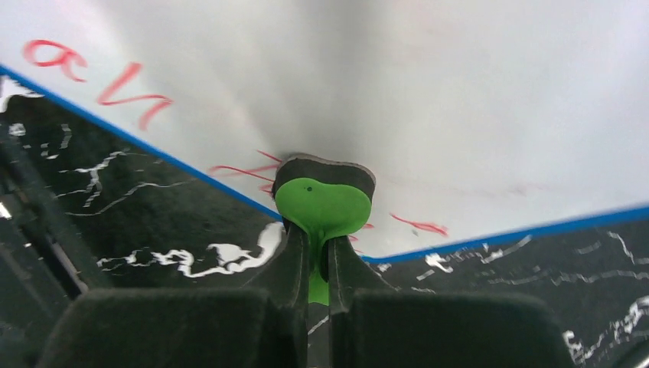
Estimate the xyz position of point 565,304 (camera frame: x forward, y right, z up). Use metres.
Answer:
(0.230, 0.168, -0.082)

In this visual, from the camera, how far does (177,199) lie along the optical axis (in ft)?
0.62

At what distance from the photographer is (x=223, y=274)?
209mm

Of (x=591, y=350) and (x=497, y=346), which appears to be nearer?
(x=497, y=346)

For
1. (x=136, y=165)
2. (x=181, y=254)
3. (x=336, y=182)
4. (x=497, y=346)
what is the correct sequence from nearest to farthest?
(x=497, y=346), (x=336, y=182), (x=136, y=165), (x=181, y=254)

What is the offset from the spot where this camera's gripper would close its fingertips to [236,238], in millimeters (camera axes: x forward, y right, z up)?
(51, -46, -13)

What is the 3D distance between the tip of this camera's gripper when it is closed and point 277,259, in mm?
50

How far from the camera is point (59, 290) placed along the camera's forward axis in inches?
8.30

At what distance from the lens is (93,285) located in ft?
0.69

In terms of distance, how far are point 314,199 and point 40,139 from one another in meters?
0.16

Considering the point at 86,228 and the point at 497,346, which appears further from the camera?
the point at 86,228

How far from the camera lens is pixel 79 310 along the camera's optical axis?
0.03 meters

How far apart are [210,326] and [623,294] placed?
30.1 cm

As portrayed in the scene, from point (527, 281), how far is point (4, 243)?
0.33 m

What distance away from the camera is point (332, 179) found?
114mm

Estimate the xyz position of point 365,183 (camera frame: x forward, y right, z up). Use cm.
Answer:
(11.7, 1.4, 0.1)

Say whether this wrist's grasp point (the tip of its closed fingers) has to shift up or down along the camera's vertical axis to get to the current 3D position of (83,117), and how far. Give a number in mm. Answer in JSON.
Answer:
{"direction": "up", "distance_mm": 54}

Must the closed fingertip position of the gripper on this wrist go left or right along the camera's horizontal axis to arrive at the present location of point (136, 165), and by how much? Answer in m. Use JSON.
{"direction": "left", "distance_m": 0.096}

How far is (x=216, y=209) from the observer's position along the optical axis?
192mm

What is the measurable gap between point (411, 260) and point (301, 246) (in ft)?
0.40

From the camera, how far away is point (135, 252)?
0.20 m

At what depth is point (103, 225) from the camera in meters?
0.19

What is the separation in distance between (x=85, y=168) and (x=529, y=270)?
0.28 meters

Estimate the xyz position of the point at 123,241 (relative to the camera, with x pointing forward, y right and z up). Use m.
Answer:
(0.197, -0.121, -0.033)

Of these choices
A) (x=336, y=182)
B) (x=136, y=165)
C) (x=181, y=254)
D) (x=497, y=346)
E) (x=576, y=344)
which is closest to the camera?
(x=497, y=346)

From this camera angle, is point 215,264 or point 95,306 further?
point 215,264

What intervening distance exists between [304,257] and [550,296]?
0.693ft
